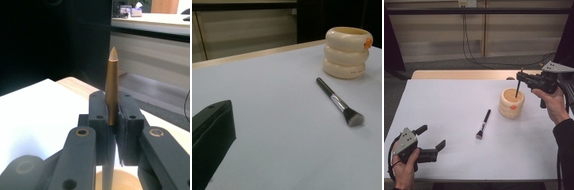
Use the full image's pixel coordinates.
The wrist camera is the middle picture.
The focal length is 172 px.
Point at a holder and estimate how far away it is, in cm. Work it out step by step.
Position in the image: (346, 51)
Opposite edges: (325, 51), (368, 54)
Span in pixels = sqrt((368 - 325)^2 + (54 - 51)^2) = 43 px
Actual span ≈ 9.6 cm
Distance from the camera = focal length * actual span / span in pixels = 172 * 9.6 / 43 = 38.4 cm
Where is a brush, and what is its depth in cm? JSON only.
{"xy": [339, 103], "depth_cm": 29.2}
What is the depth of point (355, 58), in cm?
36.0
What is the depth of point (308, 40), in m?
1.563
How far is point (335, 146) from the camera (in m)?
0.226
